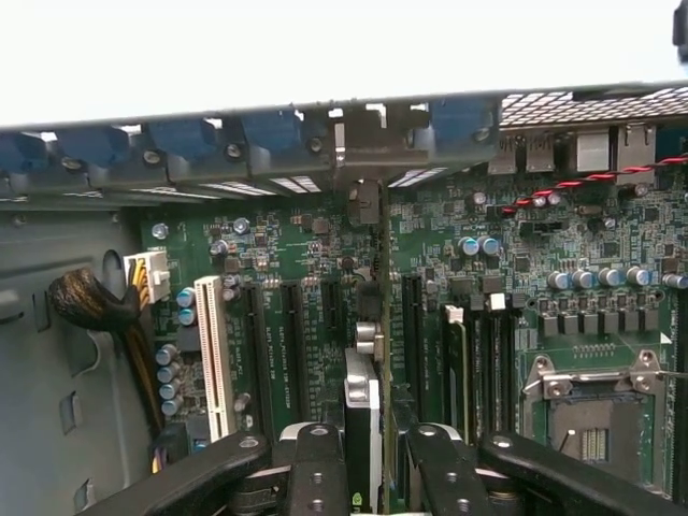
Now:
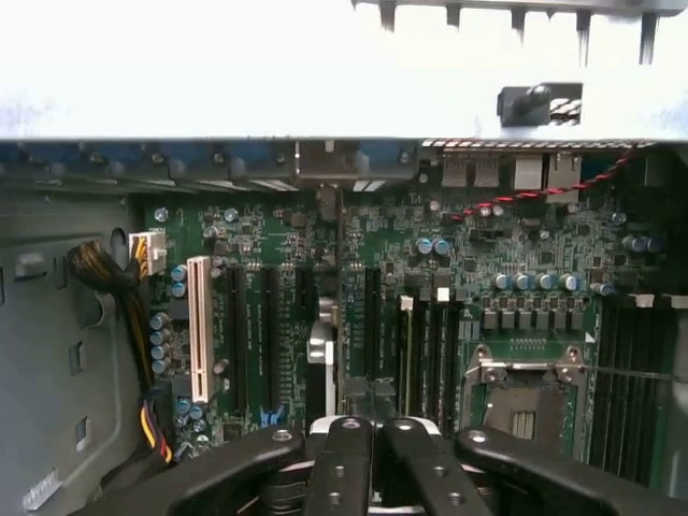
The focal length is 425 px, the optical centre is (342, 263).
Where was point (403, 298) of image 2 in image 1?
[450, 308]
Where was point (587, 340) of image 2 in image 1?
[663, 341]
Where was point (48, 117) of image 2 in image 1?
out of view
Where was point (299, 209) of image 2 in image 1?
[320, 213]
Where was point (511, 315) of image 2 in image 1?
[574, 319]
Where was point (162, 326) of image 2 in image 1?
[171, 360]
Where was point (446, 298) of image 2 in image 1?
[502, 305]
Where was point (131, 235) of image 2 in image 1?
[127, 258]
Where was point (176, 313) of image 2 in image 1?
[186, 343]
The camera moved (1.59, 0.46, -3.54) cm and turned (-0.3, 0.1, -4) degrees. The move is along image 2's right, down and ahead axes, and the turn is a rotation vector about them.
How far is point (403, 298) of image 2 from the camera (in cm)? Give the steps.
Same point in image 1: (450, 308)
Lens distortion: small
Without the rotation = (450, 308) rotated by (0.3, -0.1, 4) degrees = (446, 313)
Disparity in x = 446 − 403 = 43 px
Pixels from centre = 446 − 342 = 104 px
Depth = (focal length × move right − pixels from centre × move ahead) / disparity = (425 × 1.59 − 104 × (-3.54)) / 43 = (675.75 − (-368.16)) / 43 = 1043.91 / 43 = 24.3 cm
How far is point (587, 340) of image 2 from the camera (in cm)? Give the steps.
Same point in image 1: (663, 341)
Lens distortion: small
Without the rotation = (663, 341) rotated by (0.3, -0.1, 4) degrees = (655, 361)
Disparity in x = 655 − 587 = 68 px
Pixels from centre = 655 − 342 = 313 px
Depth = (focal length × move right − pixels from centre × move ahead) / disparity = (425 × 1.59 − 313 × (-3.54)) / 68 = (675.75 − (-1108.02)) / 68 = 1783.77 / 68 = 26.2 cm
